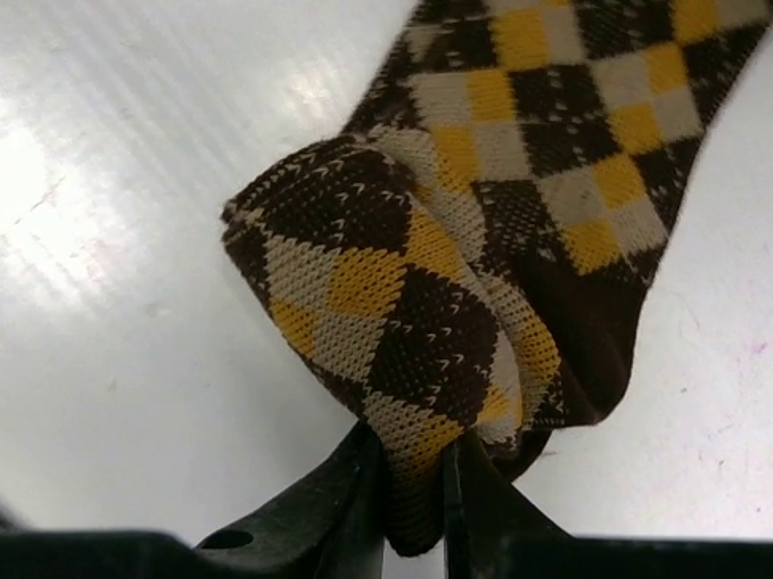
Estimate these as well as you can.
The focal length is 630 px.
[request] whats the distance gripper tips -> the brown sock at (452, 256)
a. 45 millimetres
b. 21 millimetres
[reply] a.
